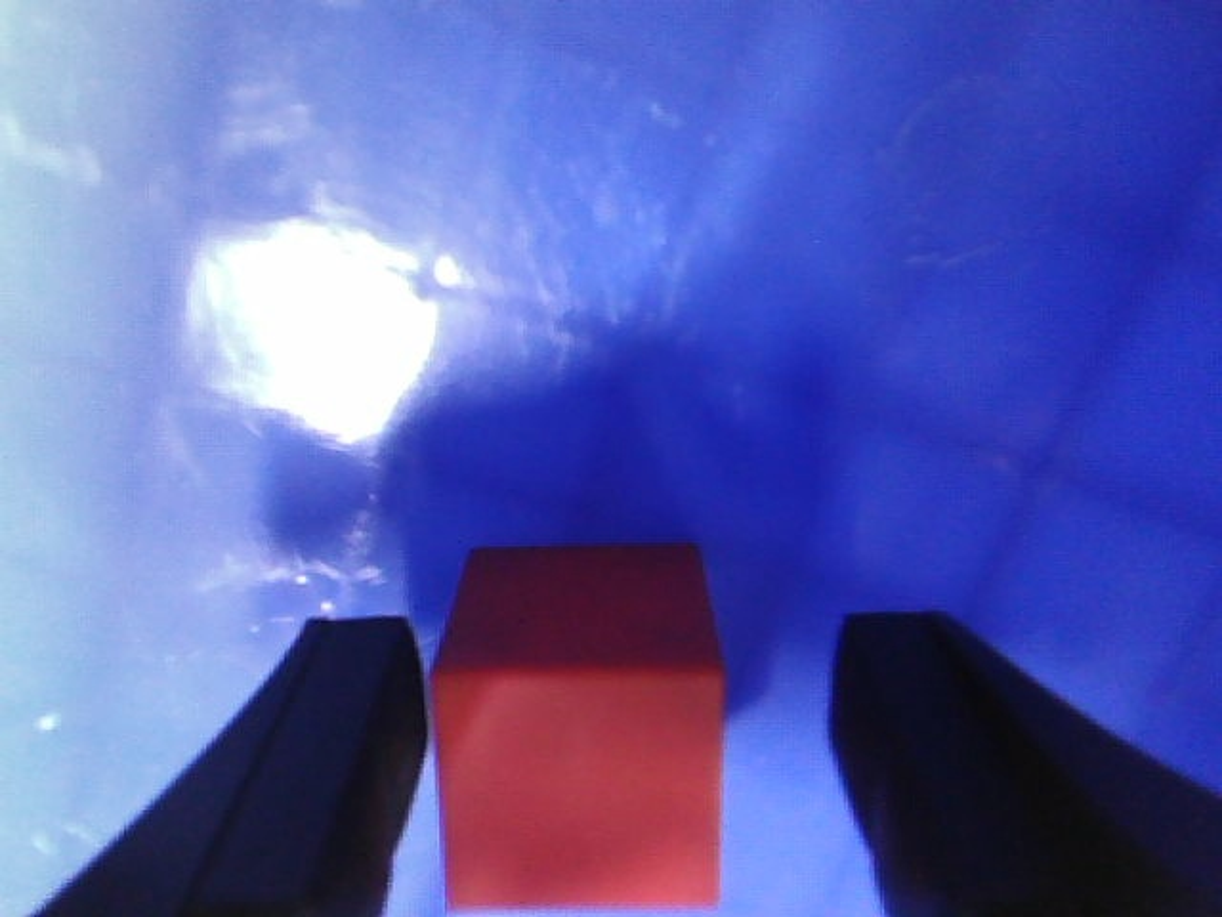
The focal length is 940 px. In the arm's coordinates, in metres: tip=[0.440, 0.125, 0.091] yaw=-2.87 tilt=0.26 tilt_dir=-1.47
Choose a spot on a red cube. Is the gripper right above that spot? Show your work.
Red cube: at (579, 747)
Going straight down, the gripper lands at: (610, 664)
Error right in the picture ≈ -0.004 m
Error up in the picture ≈ -0.009 m
Picture right, in the arm's axes = (cos(yaw), sin(yaw)) = (cos(-2.87), sin(-2.87)) = (-0.963, -0.268)
Picture up, in the arm's axes = (-sin(yaw), cos(yaw)) = (0.268, -0.963)
Move = error right × picture right + error up × picture up = -0.004 × (-0.963, -0.268) + (-0.009) × (0.268, -0.963) = (0.001, 0.010) m
Goal = tip + move = (0.440, 0.125) + (0.001, 0.010) = (0.441, 0.135) m
Length of the move = √(0.001² + 0.010²) = 0.010 m
Lined up (within 0.02 m)? 0.010 < 0.02, so yes
